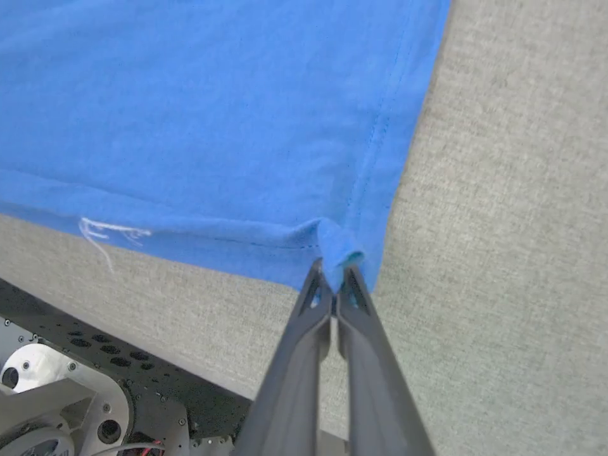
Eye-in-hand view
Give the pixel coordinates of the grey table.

(565,190)

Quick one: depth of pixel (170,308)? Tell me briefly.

It's about 15.6 cm away.

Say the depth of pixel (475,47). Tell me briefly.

Depth: 13.8 cm.

